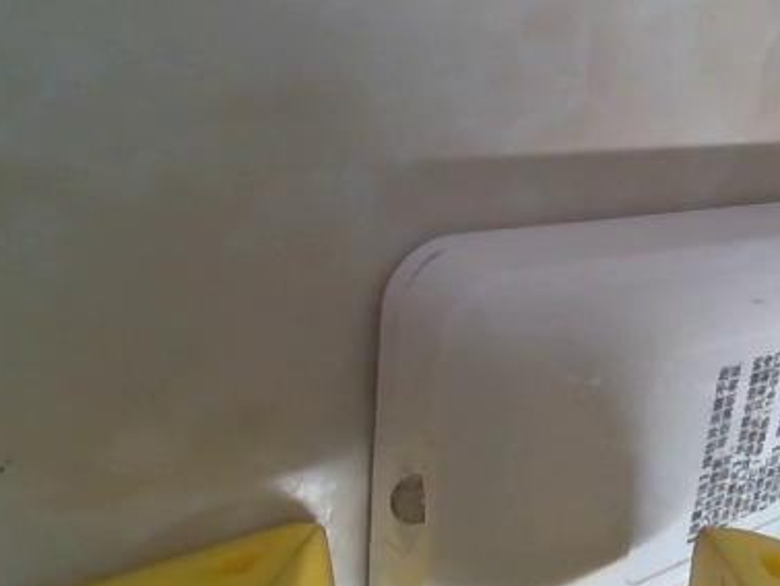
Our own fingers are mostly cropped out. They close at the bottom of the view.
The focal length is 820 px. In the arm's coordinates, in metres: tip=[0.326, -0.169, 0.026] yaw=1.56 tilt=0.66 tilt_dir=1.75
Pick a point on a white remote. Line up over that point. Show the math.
White remote: at (642, 428)
Going straight down, the gripper lands at: (511, 565)
Error right in the picture ≈ 0.014 m
Error up in the picture ≈ 0.017 m
Picture right, in the arm's axes = (cos(yaw), sin(yaw)) = (cos(1.56), sin(1.56)) = (0.011, 1.000)
Picture up, in the arm's axes = (-sin(yaw), cos(yaw)) = (-1.000, 0.011)
Move = error right × picture right + error up × picture up = 0.014 × (0.011, 1.000) + 0.017 × (-1.000, 0.011) = (-0.017, 0.014) m
New position = tip + move = (0.326, -0.169) + (-0.017, 0.014) = (0.309, -0.155) m
Distance to move = √((-0.017)² + 0.014²) = 0.022 m
Lined up already (within 0.02 m)? 0.022 ≥ 0.02, so no
